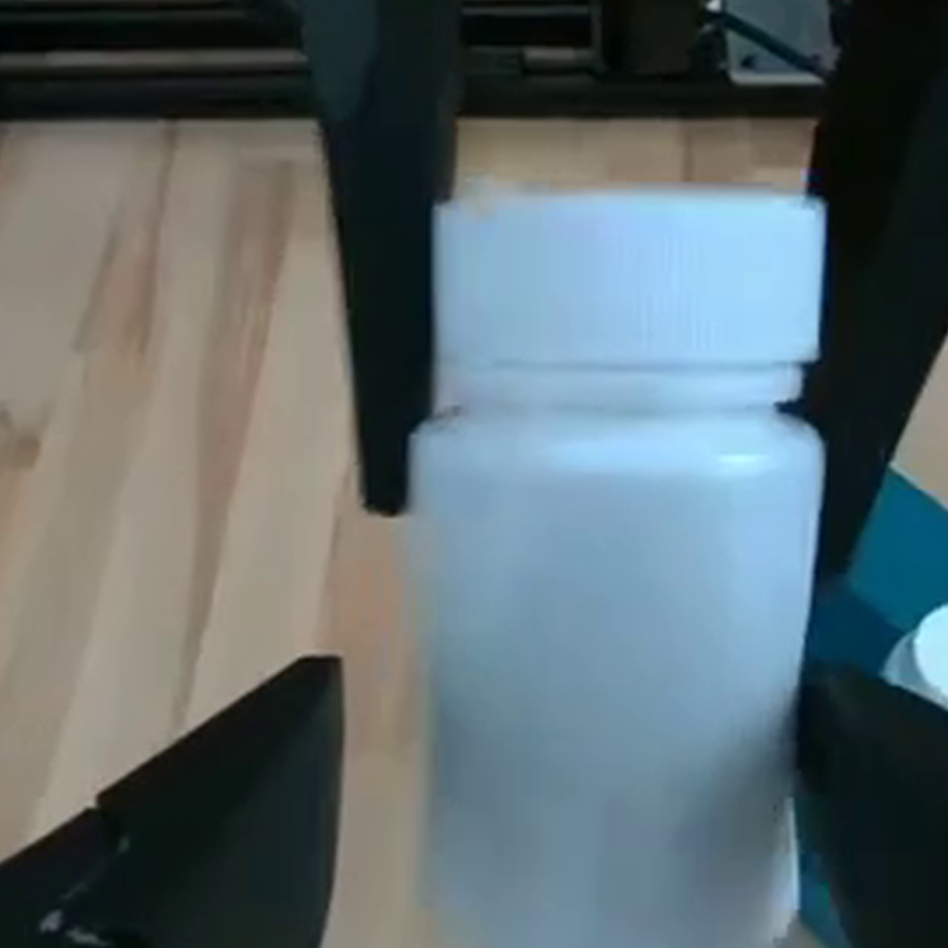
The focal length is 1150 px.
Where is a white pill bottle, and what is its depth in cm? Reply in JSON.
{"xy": [613, 498], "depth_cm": 9.0}
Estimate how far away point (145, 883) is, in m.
0.064
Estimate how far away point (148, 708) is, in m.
0.427
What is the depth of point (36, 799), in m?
0.412
